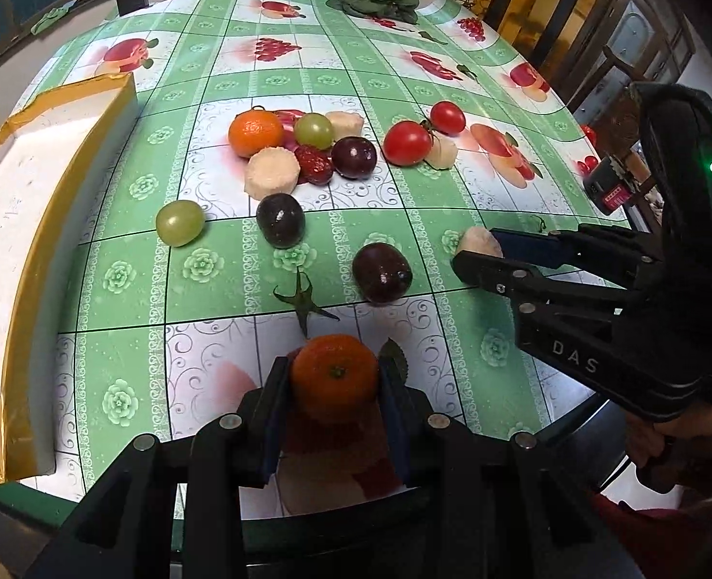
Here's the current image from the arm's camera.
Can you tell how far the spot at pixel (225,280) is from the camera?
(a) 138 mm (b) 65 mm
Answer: a
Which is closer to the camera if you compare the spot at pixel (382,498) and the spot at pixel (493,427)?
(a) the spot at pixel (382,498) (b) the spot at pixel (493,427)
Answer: a
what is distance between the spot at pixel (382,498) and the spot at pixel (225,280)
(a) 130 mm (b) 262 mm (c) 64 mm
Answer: a
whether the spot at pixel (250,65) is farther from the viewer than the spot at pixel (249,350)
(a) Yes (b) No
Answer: a
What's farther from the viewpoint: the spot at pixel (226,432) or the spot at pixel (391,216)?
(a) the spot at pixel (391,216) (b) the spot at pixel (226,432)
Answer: a
